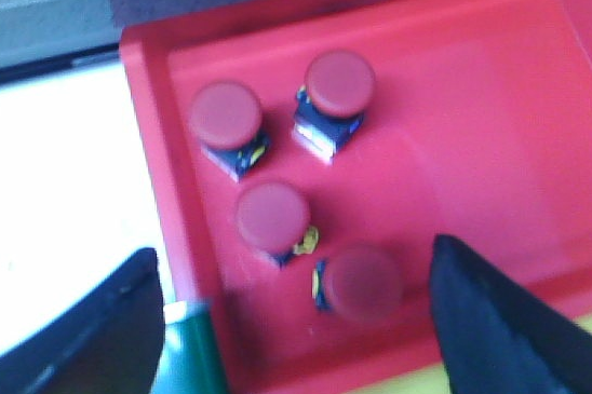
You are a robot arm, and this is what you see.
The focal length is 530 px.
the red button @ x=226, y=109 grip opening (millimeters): 37
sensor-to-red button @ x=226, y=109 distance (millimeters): 271
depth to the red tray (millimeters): 355
